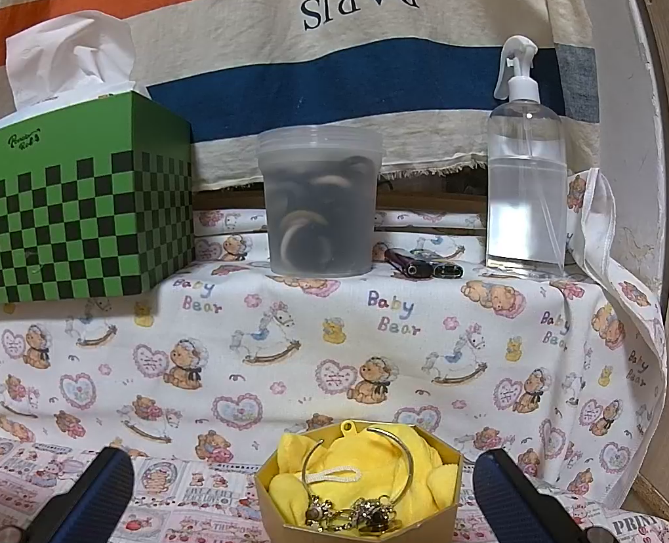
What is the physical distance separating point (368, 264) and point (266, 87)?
0.184 metres

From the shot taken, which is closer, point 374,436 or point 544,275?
point 374,436

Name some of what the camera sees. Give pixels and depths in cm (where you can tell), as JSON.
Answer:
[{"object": "clear spray bottle", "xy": [525, 174]}, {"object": "dark pen", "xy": [413, 266], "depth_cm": 27.9}, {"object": "green checkered tissue box", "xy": [72, 207], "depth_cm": 21.7}, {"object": "thin metal bangle", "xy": [407, 456]}, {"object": "cloudy plastic tub", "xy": [318, 201], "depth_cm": 26.8}]

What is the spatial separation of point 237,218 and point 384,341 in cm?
18.3

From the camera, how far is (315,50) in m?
0.328

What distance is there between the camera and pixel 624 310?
26.0 centimetres

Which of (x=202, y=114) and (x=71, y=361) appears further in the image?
(x=202, y=114)

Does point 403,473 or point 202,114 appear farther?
point 202,114

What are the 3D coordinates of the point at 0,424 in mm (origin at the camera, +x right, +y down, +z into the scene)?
(-320, 133, 265)

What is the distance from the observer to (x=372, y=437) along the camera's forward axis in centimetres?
25.3

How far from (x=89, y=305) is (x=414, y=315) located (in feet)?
0.748

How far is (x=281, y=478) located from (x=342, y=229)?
0.166 metres

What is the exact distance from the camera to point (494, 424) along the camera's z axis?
10.72 inches

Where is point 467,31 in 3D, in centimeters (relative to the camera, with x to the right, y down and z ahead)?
(12.5, -22.7, 31.1)

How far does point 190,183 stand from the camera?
0.342m

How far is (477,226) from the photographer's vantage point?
0.372 meters

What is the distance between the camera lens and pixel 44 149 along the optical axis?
207 mm

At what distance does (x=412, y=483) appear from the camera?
0.690ft
